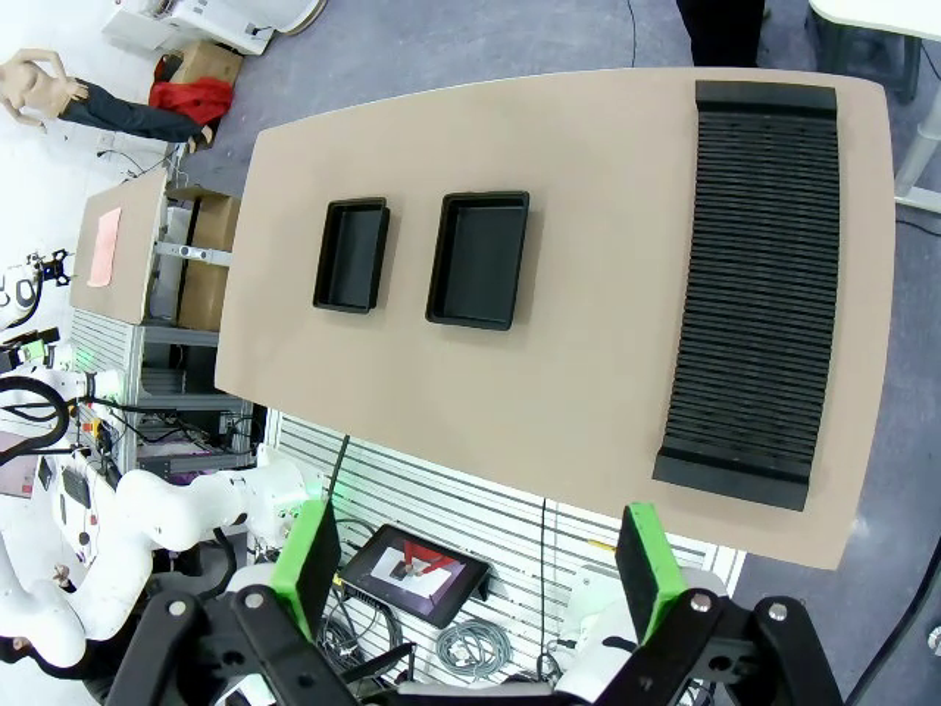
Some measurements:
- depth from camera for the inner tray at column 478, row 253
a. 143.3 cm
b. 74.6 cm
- b. 74.6 cm
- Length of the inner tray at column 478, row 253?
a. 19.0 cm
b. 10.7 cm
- a. 19.0 cm
